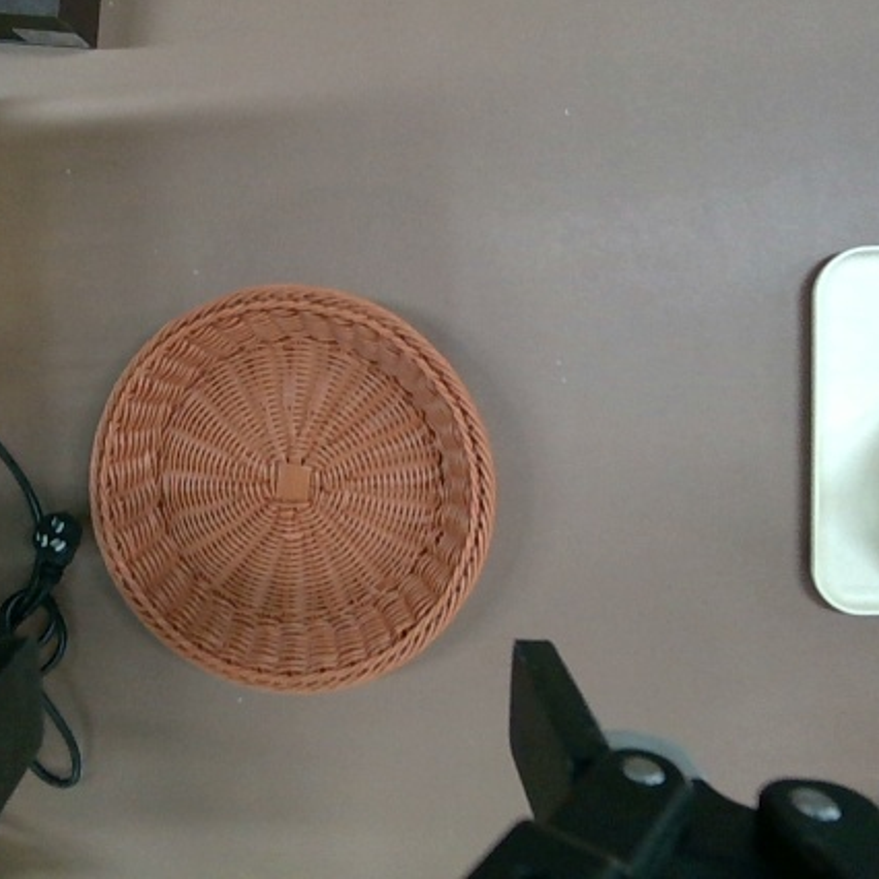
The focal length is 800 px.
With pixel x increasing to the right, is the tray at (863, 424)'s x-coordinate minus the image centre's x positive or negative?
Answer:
Positive
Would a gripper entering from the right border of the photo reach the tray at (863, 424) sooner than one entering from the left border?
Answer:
Yes
